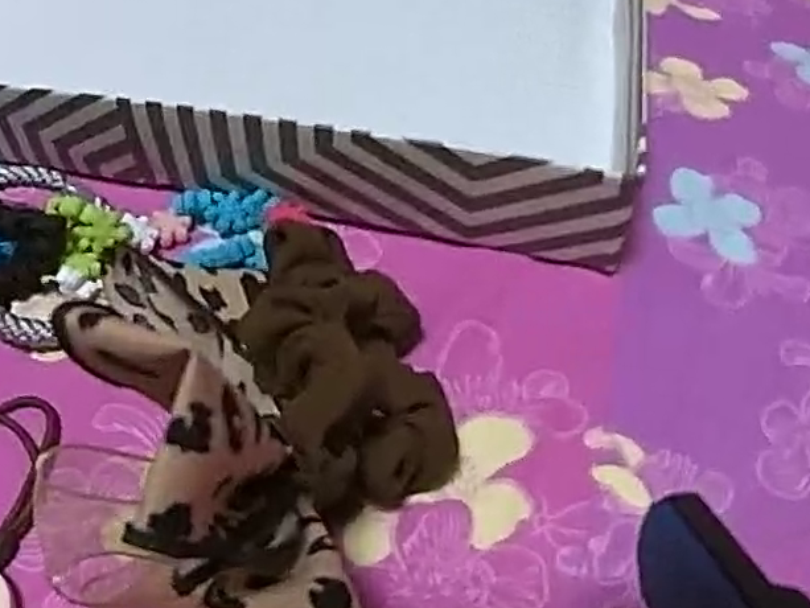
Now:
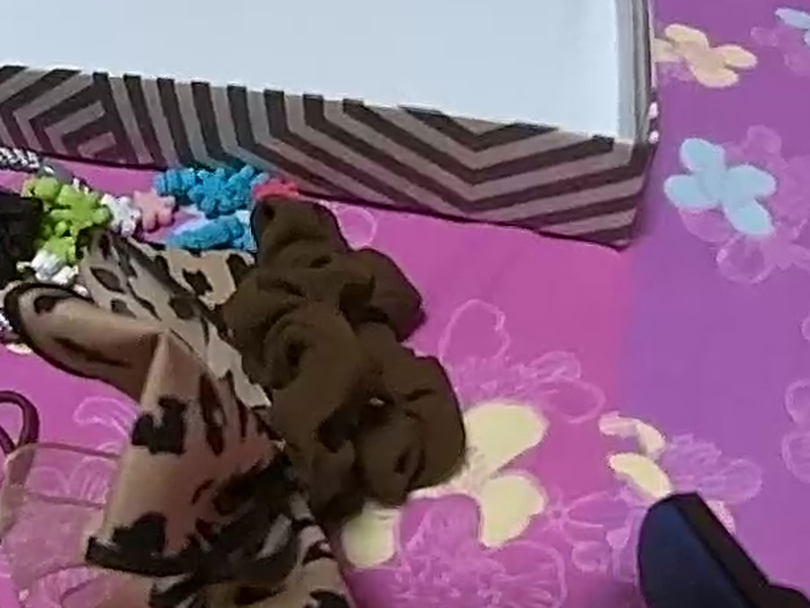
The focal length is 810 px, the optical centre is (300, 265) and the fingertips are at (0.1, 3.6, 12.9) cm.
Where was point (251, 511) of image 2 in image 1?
[262, 508]
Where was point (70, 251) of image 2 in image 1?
[93, 267]
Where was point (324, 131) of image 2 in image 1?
[333, 159]
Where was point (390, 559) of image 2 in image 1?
[387, 558]
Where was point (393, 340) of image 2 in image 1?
[394, 356]
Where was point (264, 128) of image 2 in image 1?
[277, 155]
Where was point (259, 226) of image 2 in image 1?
[272, 248]
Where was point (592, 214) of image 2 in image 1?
[583, 241]
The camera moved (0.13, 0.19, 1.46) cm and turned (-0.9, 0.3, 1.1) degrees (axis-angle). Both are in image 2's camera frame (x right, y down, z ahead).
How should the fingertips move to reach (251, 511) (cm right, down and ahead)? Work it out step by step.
Same point in image 1: (262, 508)
Lens distortion: too large to triangulate
Depth by eye ≈ 12.8 cm
Right of the camera = (x - centre x) * depth / focal length = (251 - 300) * 12.8 / 810 = -0.8 cm
Down from the camera = (y - centre y) * depth / focal length = (511 - 265) * 12.8 / 810 = 3.9 cm
From the fingertips = (right, down, depth) - fingertips = (-0.8, 3.9, 12.8) - (0.1, 3.6, 12.9) = (-0.9, 0.3, -0.1) cm
Would the fingertips close on that exact spot? yes
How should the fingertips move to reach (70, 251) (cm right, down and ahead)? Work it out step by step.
Same point in image 1: (93, 267)
Lens distortion: too large to triangulate
Depth by eye ≈ 20.6 cm
Right of the camera ≈ -6.0 cm
Down from the camera ≈ -0.4 cm
From the fingertips = (right, down, depth) - fingertips = (-6.0, -0.4, 20.6) - (0.1, 3.6, 12.9) = (-6.1, -4.0, 7.7) cm
Would the fingertips close on that exact spot? no
